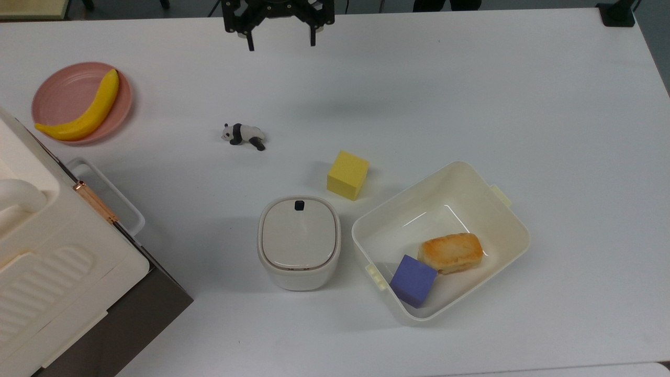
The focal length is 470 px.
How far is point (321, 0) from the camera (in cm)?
60.0
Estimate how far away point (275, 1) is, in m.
0.55
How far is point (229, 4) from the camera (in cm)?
58.1
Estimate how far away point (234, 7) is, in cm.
59.0
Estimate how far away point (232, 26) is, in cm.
61.8
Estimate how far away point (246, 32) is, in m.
0.63
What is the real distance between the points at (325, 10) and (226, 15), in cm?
12.9
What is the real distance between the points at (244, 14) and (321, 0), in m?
0.11
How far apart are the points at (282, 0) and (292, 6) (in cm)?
3.5
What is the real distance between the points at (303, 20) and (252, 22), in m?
0.07
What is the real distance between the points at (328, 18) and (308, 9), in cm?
3.0
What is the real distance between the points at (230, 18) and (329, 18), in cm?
13.1
